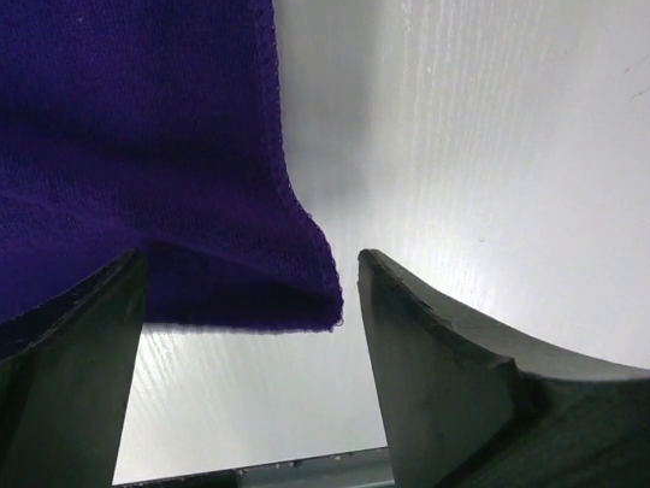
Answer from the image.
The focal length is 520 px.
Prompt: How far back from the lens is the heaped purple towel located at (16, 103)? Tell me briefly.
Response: 0.13 meters, roughly.

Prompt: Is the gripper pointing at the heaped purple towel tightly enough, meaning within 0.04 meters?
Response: Nope.

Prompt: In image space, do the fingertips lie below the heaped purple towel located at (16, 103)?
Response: Yep.

